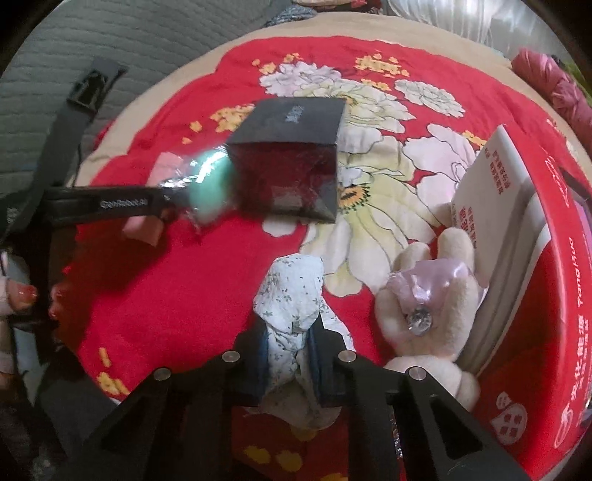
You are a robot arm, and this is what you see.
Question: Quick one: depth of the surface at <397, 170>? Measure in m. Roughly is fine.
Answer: 0.17m

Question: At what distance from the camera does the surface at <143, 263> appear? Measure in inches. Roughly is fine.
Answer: 7in

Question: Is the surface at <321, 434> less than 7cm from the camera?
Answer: No

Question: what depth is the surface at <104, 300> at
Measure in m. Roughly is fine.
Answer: 0.16m

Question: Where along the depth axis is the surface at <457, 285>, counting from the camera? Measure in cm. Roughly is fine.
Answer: 8cm

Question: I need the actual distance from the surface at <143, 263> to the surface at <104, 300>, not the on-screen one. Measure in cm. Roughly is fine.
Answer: 6cm

